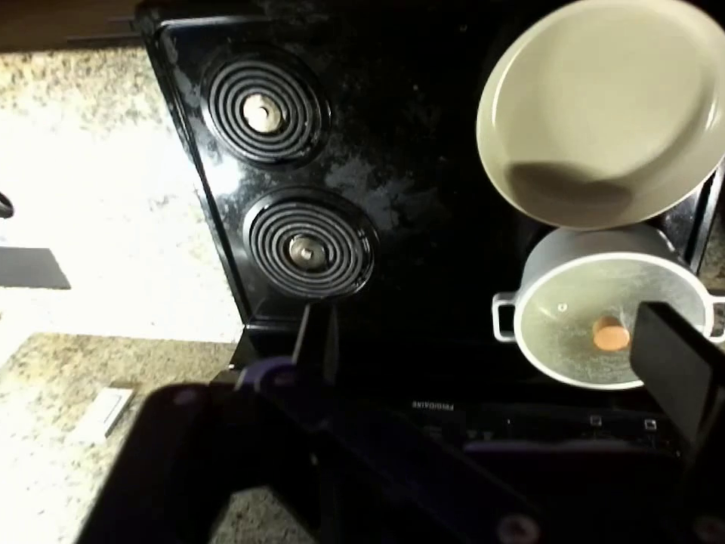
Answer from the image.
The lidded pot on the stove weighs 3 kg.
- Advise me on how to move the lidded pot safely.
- Hold it by both side handles and keep it level, as it may be hot and the lid could slide off.
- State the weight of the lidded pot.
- 3 kg
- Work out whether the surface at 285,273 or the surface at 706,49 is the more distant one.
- the surface at 285,273
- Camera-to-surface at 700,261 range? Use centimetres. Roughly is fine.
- 79 cm
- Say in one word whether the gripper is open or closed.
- Open
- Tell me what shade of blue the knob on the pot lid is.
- It's orange, not blue.
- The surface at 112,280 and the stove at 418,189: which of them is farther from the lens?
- the surface at 112,280
